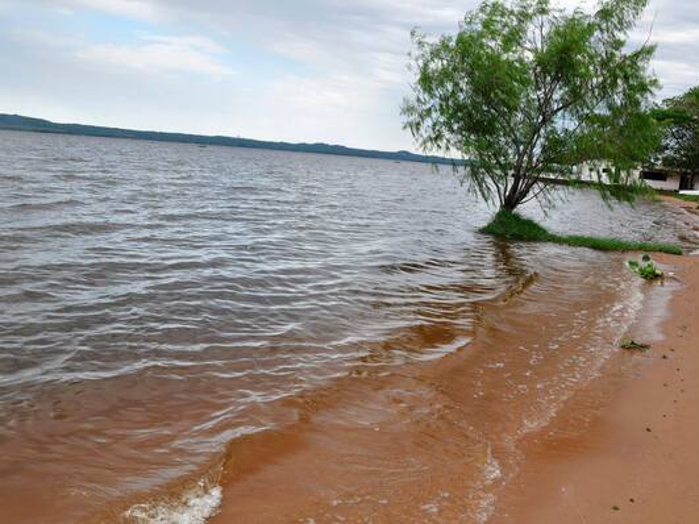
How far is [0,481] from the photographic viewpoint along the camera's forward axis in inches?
210

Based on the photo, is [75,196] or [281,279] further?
[75,196]

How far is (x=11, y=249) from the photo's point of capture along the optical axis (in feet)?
48.1

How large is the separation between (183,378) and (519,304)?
8.99 metres

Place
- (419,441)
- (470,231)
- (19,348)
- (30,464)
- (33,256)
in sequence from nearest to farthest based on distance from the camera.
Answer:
(30,464), (419,441), (19,348), (33,256), (470,231)

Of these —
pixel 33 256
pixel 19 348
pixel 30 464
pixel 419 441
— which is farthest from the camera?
pixel 33 256

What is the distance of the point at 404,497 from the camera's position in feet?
17.8

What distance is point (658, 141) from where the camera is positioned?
26.7 meters

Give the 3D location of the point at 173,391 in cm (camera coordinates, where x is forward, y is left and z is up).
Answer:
(767, 243, -179)

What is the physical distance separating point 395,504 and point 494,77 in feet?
76.3

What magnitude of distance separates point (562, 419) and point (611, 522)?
7.84ft

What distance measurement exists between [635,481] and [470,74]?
2316 cm

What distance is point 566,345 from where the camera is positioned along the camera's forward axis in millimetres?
10737

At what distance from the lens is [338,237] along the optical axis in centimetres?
2404

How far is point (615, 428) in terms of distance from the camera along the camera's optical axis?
719 centimetres

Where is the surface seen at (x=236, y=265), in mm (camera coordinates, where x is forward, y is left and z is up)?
(16123, 3273, -96)

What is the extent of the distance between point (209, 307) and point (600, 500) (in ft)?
27.4

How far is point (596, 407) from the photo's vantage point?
7.83m

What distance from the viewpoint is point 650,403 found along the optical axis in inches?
316

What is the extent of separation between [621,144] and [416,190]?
5150 cm

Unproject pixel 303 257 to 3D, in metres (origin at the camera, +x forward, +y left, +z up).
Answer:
(18.41, 1.52, 0.15)

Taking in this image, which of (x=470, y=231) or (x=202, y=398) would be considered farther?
(x=470, y=231)

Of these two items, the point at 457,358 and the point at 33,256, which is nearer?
the point at 457,358
